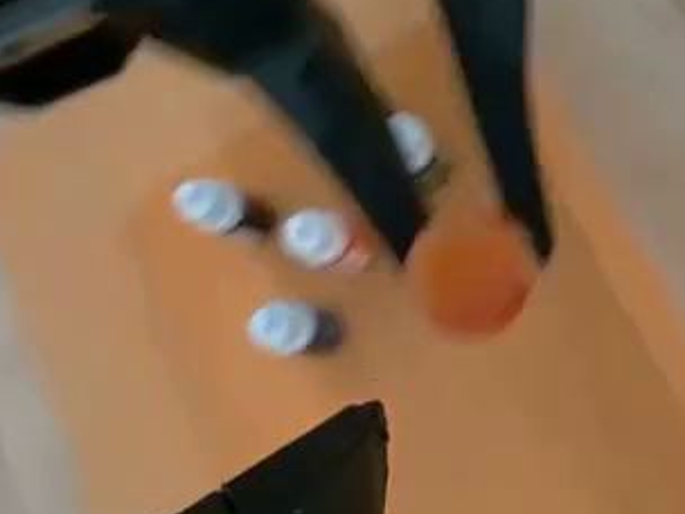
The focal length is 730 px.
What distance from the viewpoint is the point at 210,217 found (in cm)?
27.0

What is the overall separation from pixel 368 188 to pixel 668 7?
0.191 m

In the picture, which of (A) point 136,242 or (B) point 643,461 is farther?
(A) point 136,242

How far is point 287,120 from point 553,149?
0.160 m

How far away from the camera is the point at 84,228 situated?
1.127 feet

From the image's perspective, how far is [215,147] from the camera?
326 millimetres

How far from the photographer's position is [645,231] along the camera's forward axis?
24.9 cm

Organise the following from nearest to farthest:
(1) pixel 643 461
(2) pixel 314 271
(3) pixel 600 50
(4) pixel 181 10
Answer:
1. (4) pixel 181 10
2. (1) pixel 643 461
3. (3) pixel 600 50
4. (2) pixel 314 271

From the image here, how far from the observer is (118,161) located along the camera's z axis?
343 mm

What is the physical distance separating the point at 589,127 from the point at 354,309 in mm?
113

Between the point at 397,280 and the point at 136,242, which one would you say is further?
the point at 136,242

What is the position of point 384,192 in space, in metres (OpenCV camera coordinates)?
(0.008, -0.012, 0.134)

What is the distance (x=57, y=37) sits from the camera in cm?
16.1

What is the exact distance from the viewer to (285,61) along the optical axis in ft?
0.437

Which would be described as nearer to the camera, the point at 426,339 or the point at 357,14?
the point at 426,339

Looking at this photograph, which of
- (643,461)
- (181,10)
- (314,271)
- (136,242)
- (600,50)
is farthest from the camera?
(136,242)

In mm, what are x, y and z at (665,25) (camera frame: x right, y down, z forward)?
(121, -88, 260)

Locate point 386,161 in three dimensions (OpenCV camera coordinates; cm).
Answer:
(0.8, -1.7, 13.3)

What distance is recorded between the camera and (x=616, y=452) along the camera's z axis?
240 millimetres

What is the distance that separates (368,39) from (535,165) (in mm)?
193

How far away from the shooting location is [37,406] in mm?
336

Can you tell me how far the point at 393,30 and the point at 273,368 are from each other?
144mm

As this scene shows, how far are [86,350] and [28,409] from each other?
0.118 ft
